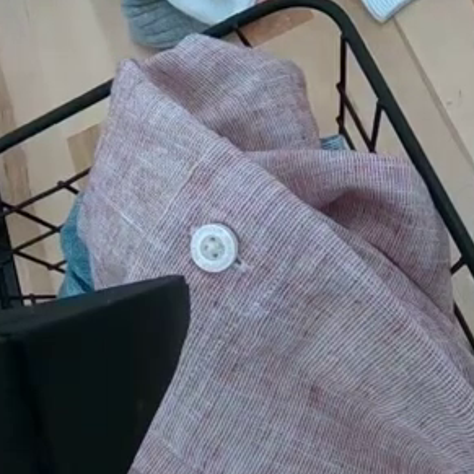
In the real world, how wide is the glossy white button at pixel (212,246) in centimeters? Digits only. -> 1.3
